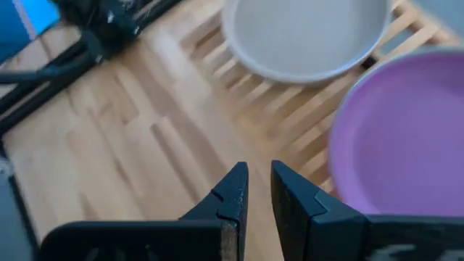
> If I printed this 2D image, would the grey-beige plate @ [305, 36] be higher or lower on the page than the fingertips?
higher
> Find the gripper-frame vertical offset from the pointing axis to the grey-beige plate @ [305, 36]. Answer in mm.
63 up
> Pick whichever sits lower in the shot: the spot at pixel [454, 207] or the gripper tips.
the spot at pixel [454, 207]
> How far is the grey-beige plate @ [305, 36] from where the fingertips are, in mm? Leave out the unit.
226
